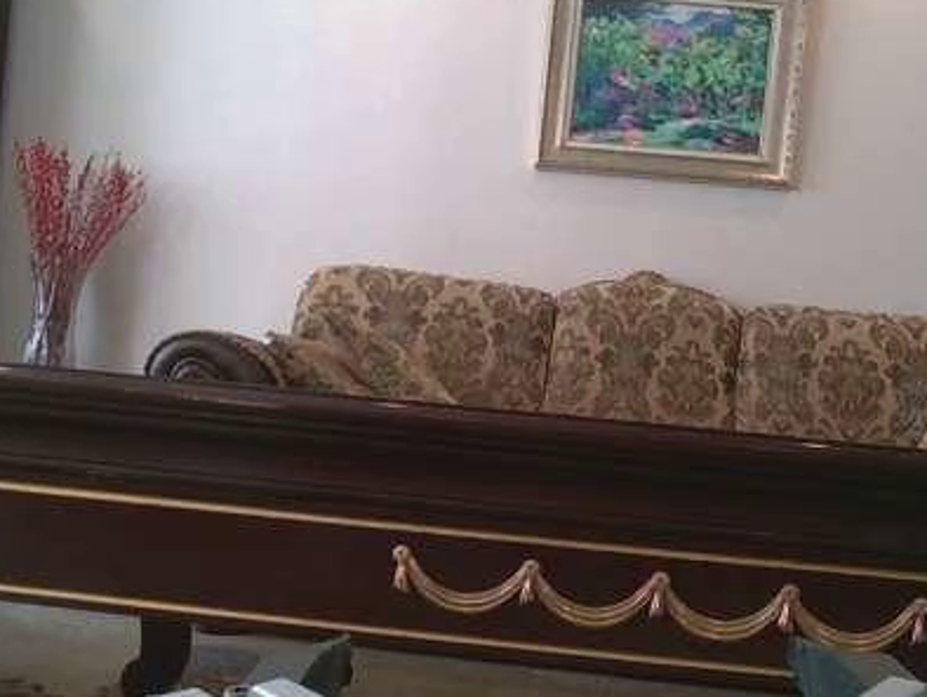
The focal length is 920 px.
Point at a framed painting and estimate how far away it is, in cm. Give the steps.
Pixel: (671, 74)
Endpoints: (550, 64), (803, 85)
Span in the image = √((803 − 550)² + (85 − 64)²) = 254 px
Physical span ≈ 78.1 cm
Distance = focal length × physical span ÷ span in the image = 920 × 78.1 ÷ 254 = 282.9 cm
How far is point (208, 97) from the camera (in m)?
2.945
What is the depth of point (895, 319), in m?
2.542
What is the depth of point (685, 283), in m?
2.846
